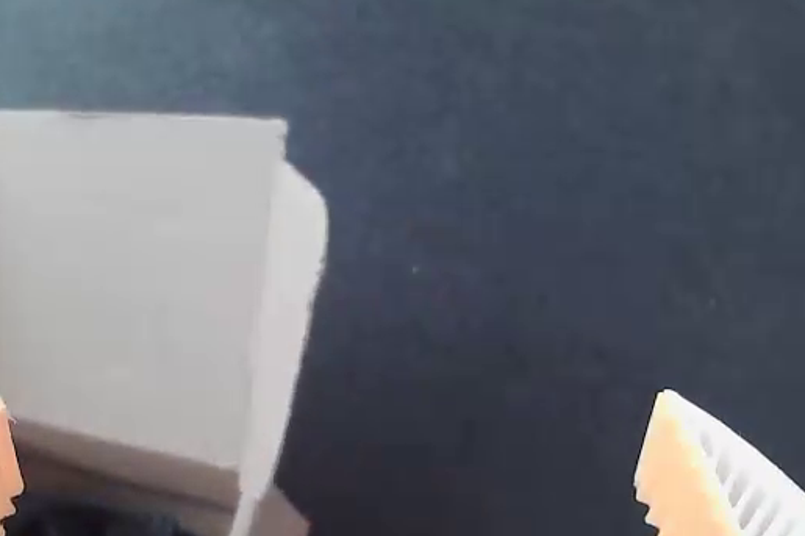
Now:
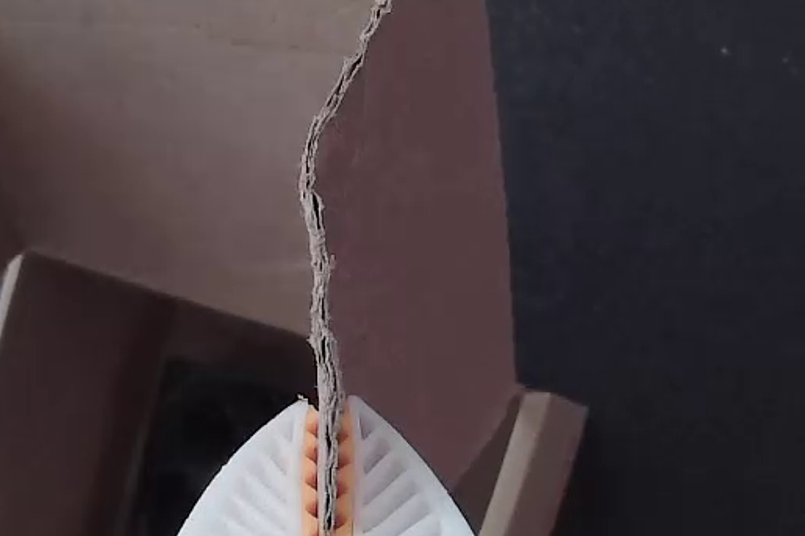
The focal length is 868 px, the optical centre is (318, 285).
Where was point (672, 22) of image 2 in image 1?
[376, 254]
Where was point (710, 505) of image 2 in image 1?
out of view
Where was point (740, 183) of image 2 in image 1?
[421, 364]
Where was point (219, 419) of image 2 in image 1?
[41, 533]
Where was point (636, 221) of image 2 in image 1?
[341, 395]
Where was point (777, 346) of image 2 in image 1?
[452, 473]
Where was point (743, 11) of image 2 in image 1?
[433, 241]
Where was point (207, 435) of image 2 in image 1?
out of view
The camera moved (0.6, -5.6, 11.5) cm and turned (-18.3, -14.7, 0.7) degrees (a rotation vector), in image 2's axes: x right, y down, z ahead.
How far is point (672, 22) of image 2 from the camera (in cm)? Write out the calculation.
In image 1: (376, 254)
Lens distortion: too large to triangulate
Depth ≈ 28.1 cm
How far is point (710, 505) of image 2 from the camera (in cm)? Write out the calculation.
In image 1: out of view, so can't triangulate
Depth ≈ 24.3 cm
